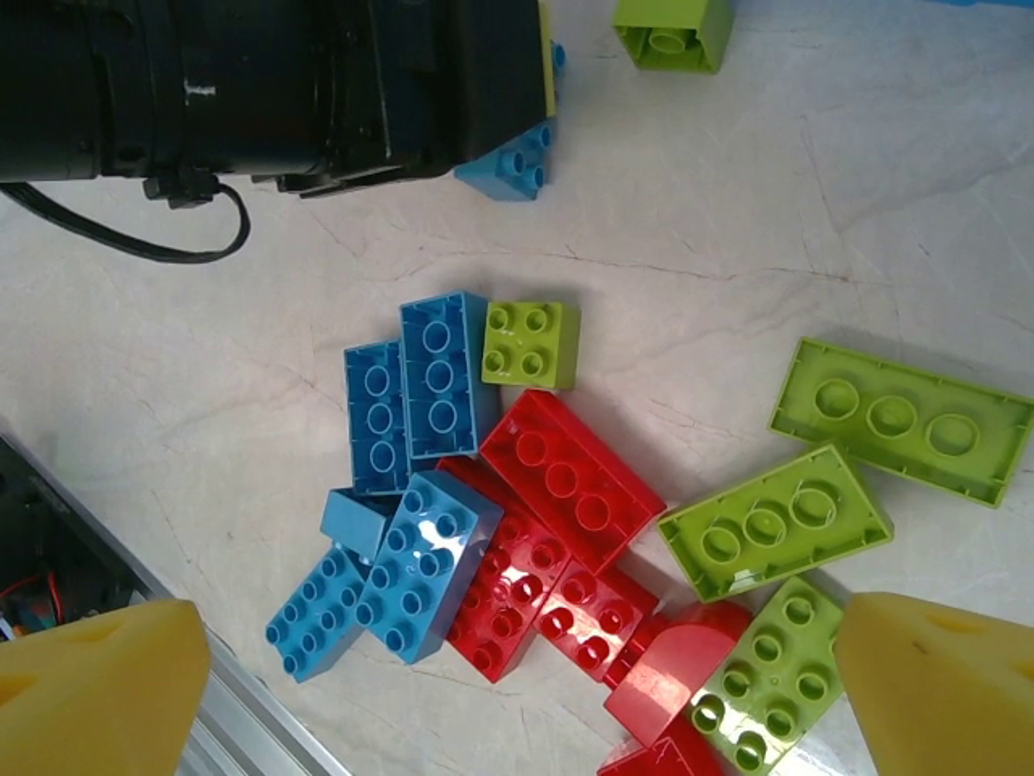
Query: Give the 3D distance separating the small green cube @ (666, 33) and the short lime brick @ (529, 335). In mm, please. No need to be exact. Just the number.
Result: 114
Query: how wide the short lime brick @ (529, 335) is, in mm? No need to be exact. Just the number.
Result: 35
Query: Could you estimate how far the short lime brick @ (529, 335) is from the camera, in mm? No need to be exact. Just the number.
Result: 238
